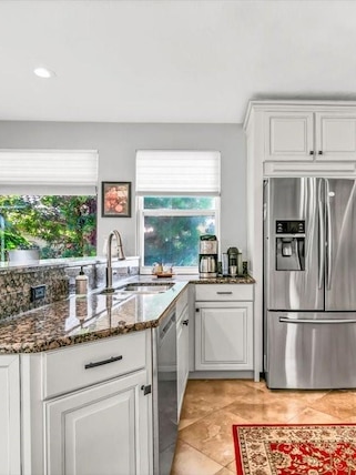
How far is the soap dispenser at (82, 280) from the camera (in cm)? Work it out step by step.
Edges: (81, 266), (81, 294)
Real span ≈ 17.0 cm
Span in the image = 294 - 266 = 28 px
Focal length ≈ 340 px
Distance = focal length · real span / span in the image = 340 · 17.0 / 28 = 206.4 cm
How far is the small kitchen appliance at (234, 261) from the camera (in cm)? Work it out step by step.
Edges: (233, 246), (235, 276)
Real span ≈ 29.3 cm
Span in the image = √((235 - 233)² + (276 - 246)²) = 30 px
Distance = focal length · real span / span in the image = 340 · 29.3 / 30 = 332.1 cm
